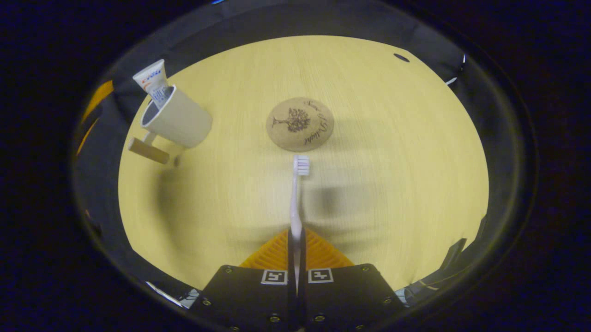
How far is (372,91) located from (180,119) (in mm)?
298

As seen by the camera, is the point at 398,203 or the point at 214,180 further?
the point at 214,180

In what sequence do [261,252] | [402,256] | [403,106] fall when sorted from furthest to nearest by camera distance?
[403,106] > [402,256] > [261,252]

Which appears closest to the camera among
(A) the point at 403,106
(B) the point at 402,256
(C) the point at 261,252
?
(C) the point at 261,252

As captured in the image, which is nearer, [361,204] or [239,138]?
[361,204]

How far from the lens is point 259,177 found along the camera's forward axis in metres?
0.195

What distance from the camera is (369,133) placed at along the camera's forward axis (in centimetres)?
18.4

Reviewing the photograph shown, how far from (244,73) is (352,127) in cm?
26.2

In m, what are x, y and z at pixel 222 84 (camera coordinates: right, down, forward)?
(-0.153, -0.237, 0.240)

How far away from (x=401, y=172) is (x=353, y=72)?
0.751 ft

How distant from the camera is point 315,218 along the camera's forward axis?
0.587 feet

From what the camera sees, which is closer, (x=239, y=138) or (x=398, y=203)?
(x=398, y=203)

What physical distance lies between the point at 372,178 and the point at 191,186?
26.7 cm

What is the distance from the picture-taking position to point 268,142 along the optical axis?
7.95 inches

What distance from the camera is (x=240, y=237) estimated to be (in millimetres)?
185

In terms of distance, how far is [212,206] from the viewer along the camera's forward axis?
196 mm

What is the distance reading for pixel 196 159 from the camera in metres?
0.213

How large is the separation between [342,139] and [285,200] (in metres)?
0.118

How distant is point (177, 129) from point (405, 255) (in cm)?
37.7

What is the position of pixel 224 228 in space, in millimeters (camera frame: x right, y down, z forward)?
(-96, 78, 189)

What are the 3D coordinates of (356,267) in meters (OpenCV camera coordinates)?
(0.040, 0.061, 0.073)

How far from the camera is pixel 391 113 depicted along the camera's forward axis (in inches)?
7.15

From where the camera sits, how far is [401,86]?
0.183 metres
